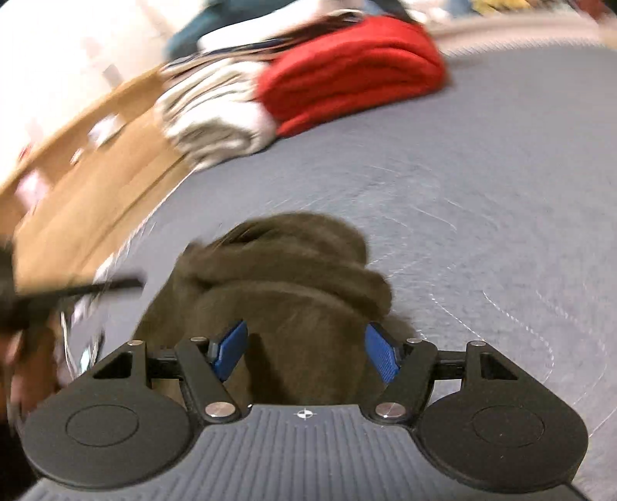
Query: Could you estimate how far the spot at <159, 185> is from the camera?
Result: I'd estimate 120.7 centimeters.
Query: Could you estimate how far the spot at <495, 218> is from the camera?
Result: I'd estimate 29.4 centimeters.
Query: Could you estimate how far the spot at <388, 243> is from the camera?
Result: I'd estimate 35.9 centimeters.
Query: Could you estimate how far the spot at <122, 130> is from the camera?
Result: I'd estimate 103.6 centimeters.
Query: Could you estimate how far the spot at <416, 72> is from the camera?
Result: I'd estimate 61.2 centimeters.
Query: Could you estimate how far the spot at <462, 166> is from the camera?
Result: I'd estimate 39.6 centimeters.
